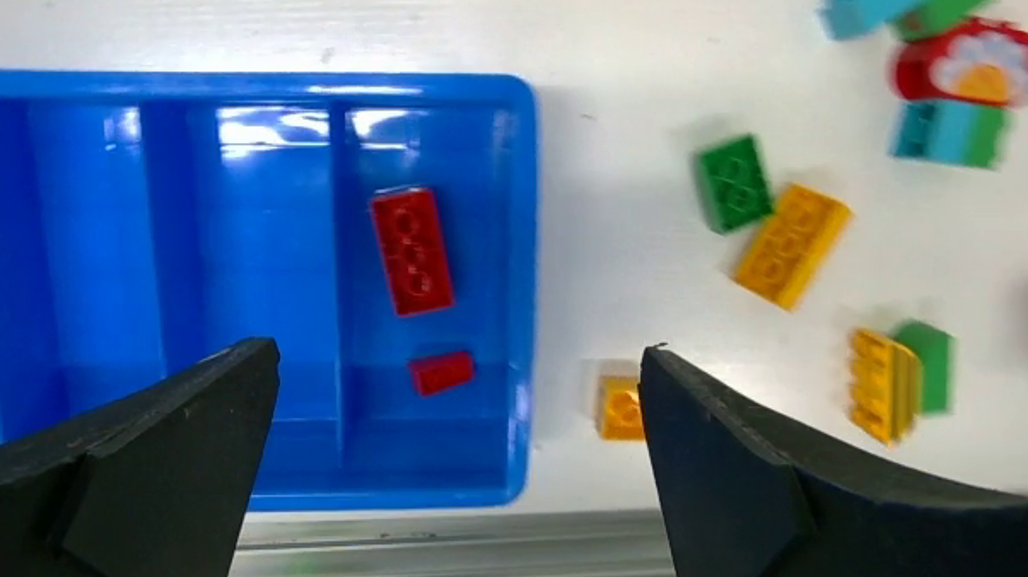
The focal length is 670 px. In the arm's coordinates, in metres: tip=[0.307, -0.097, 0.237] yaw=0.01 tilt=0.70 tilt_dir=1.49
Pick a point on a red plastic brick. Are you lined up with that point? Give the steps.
Red plastic brick: at (407, 221)
Spot straight below the gripper: (444, 242)
Error right in the picture ≈ -0.019 m
Error up in the picture ≈ 0.010 m
Picture right, in the arm's axes = (cos(yaw), sin(yaw)) = (cos(0.01), sin(0.01)) = (1.000, 0.010)
Picture up, in the arm's axes = (-sin(yaw), cos(yaw)) = (-0.010, 1.000)
Move = error right · picture right + error up · picture up = -0.019 · (1.000, 0.010) + 0.010 · (-0.010, 1.000) = (-0.019, 0.010) m
Target = tip + move = (0.307, -0.097) + (-0.019, 0.010) = (0.288, -0.087) m
Length of the move = √((-0.019)² + 0.010²) = 0.021 m
Lined up (within 0.02 m)? 0.021 ≥ 0.02, so no
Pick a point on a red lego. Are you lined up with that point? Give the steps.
Red lego: at (977, 64)
Spot straight below the gripper: (444, 242)
Error right in the picture ≈ 0.272 m
Error up in the picture ≈ 0.091 m
Picture right, in the arm's axes = (cos(yaw), sin(yaw)) = (cos(0.01), sin(0.01)) = (1.000, 0.010)
Picture up, in the arm's axes = (-sin(yaw), cos(yaw)) = (-0.010, 1.000)
Move = error right · picture right + error up · picture up = 0.272 · (1.000, 0.010) + 0.091 · (-0.010, 1.000) = (0.271, 0.094) m
Target = tip + move = (0.307, -0.097) + (0.271, 0.094) = (0.578, -0.003) m
Length of the move = √(0.271² + 0.094²) = 0.287 m
Lined up (within 0.02 m)? 0.287 ≥ 0.02, so no
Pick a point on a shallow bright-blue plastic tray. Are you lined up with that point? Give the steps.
Shallow bright-blue plastic tray: at (55, 311)
Spot straight below the gripper: (444, 242)
Error right in the picture ≈ -0.214 m
Error up in the picture ≈ -0.041 m
Picture right, in the arm's axes = (cos(yaw), sin(yaw)) = (cos(0.01), sin(0.01)) = (1.000, 0.010)
Picture up, in the arm's axes = (-sin(yaw), cos(yaw)) = (-0.010, 1.000)
Move = error right · picture right + error up · picture up = -0.214 · (1.000, 0.010) + (-0.041) · (-0.010, 1.000) = (-0.214, -0.043) m
Target = tip + move = (0.307, -0.097) + (-0.214, -0.043) = (0.093, -0.140) m
Length of the move = √((-0.214)² + (-0.043)²) = 0.218 m
Lined up (within 0.02 m)? 0.218 ≥ 0.02, so no
